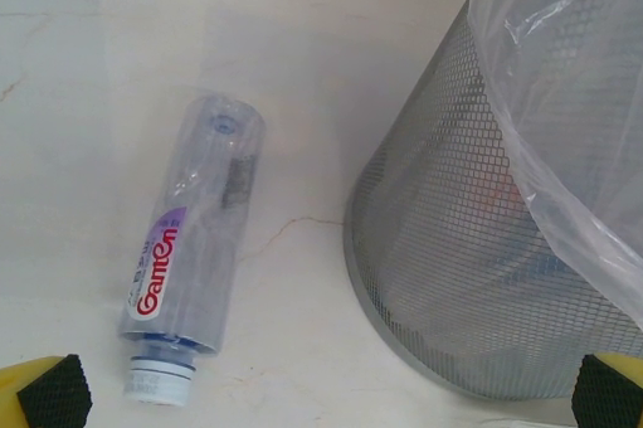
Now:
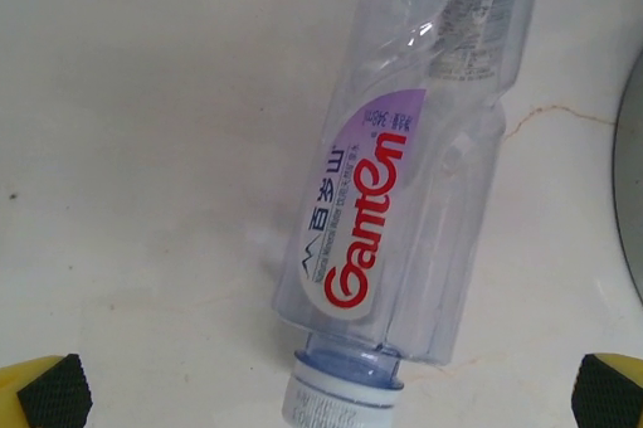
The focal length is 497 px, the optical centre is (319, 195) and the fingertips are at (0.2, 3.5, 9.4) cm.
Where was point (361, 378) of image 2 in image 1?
[164, 358]
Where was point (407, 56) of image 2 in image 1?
[185, 189]
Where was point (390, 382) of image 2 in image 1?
[186, 364]
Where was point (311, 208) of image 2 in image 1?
[134, 272]
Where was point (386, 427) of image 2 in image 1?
[185, 389]
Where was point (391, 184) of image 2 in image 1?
[170, 252]
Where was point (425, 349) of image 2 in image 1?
[196, 336]
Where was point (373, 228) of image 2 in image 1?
[160, 274]
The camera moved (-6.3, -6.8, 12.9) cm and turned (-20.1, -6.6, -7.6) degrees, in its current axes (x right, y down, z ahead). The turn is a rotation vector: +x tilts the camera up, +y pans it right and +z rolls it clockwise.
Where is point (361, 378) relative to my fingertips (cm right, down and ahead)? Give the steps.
Match in image 1: (164, 358)
Lens distortion: small
Corrected for the turn = (164, 358) rotated by (20.1, 6.6, 7.6) degrees = (223, 160)
Disparity in y = 160 - 378 = -218 px
Pixels from centre = 160 - 195 = -35 px
Depth = (focal length * move down - pixels from centre * move ahead) / disparity = (497 * (-6.8) - (-35) * 12.9) / (-218) = (-3379.6 - (-451.5)) / (-218) = -2928.1 / (-218) = 13.4 cm
Right of the camera = (x - centre x) * depth / focal length = (361 - 319) * 13.4 / 497 = 1.1 cm
Down from the camera = (y - centre y) * depth / focal length = (378 - 195) * 13.4 / 497 = 4.9 cm
Offset = (right, down, depth) - fingertips = (1.1, 4.9, 13.4) - (0.2, 3.5, 9.4) = (0.9, 1.4, 4.0) cm
Is that point where the fingertips would close? no
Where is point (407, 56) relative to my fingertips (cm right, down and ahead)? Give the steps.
Match in image 1: (185, 189)
Lens distortion: small
Corrected for the turn = (185, 189) rotated by (20.1, 6.6, 7.6) degrees = (252, -6)
Disparity in x = 252 - 407 = -155 px
Pixels from centre = 252 - 319 = -67 px
Depth = (focal length * move right - pixels from centre * move ahead) / disparity = (497 * (-6.3) - (-67) * 12.9) / (-155) = (-3131.1 - (-864.3)) / (-155) = -2266.8 / (-155) = 14.6 cm
Right of the camera = (x - centre x) * depth / focal length = (407 - 319) * 14.6 / 497 = 2.6 cm
Down from the camera = (y - centre y) * depth / focal length = (56 - 195) * 14.6 / 497 = -4.1 cm
Offset = (right, down, depth) - fingertips = (2.6, -4.1, 14.6) - (0.2, 3.5, 9.4) = (2.4, -7.6, 5.2) cm
Is that point where the fingertips would close? no
